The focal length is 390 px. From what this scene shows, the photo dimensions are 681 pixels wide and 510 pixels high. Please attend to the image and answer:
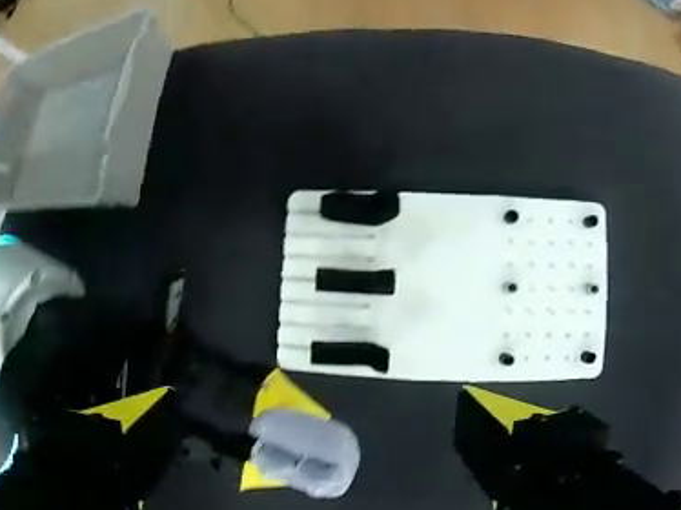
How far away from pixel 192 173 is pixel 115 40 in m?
0.235

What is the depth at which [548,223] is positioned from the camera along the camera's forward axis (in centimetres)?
30.5

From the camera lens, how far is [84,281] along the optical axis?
0.400m

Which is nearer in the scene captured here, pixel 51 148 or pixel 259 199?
pixel 259 199

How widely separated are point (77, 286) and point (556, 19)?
63.25 inches

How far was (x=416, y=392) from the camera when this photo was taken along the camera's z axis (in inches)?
12.37

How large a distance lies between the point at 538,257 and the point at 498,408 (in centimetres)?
25.8

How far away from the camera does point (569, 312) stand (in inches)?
11.49

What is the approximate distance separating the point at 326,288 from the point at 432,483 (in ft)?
0.673

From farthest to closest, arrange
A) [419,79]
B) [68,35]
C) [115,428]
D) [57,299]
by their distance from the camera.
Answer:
[68,35]
[419,79]
[57,299]
[115,428]

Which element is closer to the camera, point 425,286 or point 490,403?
point 490,403

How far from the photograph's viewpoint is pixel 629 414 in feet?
0.886

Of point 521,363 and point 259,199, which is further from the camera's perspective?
point 259,199

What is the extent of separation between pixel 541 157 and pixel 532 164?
0.043 feet

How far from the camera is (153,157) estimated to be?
39.8cm

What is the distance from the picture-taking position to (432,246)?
1.056 feet

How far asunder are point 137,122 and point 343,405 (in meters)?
0.365

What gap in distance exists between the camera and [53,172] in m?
0.439

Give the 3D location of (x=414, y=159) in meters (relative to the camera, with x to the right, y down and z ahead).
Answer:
(0.068, -0.088, 0.342)

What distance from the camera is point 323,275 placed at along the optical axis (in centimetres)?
31.0

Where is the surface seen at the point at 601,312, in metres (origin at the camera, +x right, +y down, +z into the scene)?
(0.234, 0.051, 0.285)

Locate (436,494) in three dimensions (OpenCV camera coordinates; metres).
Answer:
(0.089, 0.220, 0.298)

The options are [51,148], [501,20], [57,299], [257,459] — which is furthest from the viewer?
[501,20]
